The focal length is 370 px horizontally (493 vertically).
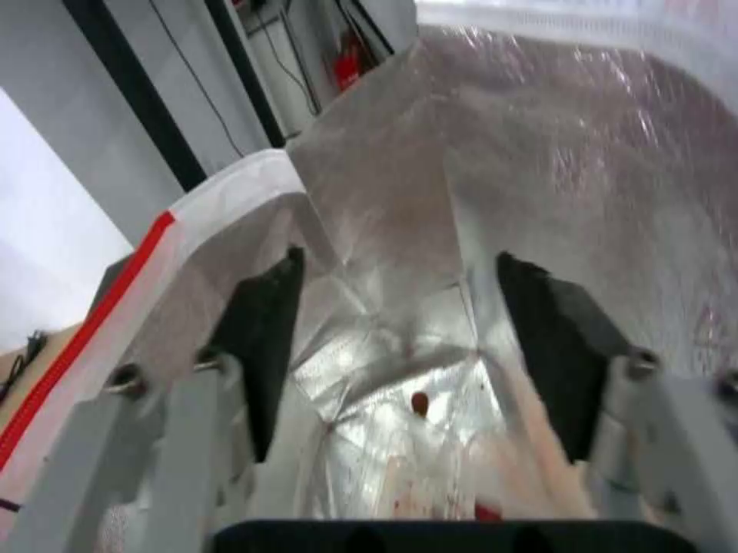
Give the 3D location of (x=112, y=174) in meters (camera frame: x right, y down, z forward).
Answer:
(-0.514, -0.155, 0.739)

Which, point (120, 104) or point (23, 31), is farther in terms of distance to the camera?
point (120, 104)

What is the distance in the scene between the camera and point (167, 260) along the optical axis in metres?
0.238

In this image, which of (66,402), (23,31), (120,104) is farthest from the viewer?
(120,104)

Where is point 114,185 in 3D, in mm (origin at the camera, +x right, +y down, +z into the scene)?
(-511, -139, 741)

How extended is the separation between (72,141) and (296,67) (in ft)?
4.193

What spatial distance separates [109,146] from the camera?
2.426 ft

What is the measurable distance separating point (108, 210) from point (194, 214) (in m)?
0.613

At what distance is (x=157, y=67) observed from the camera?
0.939 meters

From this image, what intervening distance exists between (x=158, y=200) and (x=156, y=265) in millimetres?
707

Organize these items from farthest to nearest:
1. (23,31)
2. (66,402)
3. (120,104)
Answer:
(120,104)
(23,31)
(66,402)

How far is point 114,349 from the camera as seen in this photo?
0.696 feet

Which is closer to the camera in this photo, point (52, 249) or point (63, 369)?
point (63, 369)

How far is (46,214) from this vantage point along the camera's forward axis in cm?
69.2

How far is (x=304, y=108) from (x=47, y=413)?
5.997 ft

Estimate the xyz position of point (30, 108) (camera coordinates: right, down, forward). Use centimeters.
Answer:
(-56.0, -21.0, 61.1)

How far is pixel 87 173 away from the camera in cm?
68.7

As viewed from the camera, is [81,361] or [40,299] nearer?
[81,361]

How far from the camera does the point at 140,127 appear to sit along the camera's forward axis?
2.689 ft

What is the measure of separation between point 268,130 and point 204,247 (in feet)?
4.044

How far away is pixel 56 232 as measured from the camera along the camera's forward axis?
713 millimetres

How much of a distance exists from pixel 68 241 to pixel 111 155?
150 mm

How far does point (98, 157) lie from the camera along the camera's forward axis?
28.13 inches
